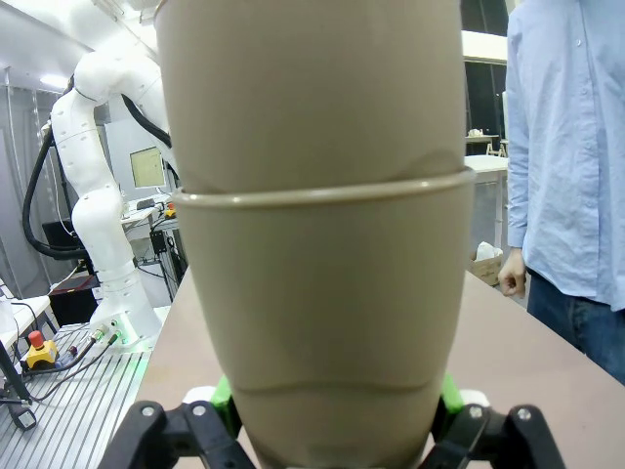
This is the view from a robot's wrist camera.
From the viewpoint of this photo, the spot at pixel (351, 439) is 0.082 m away.
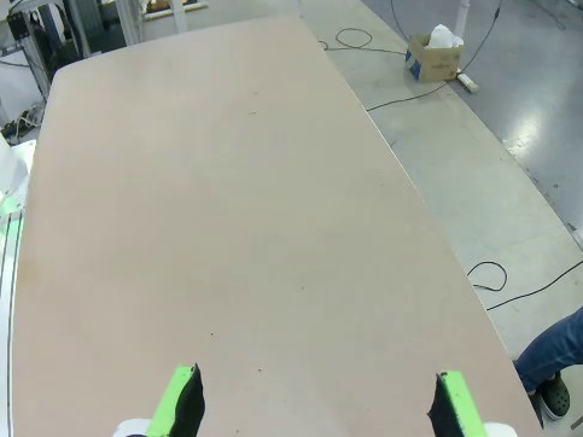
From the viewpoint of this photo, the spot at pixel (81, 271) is 0.583 m away.
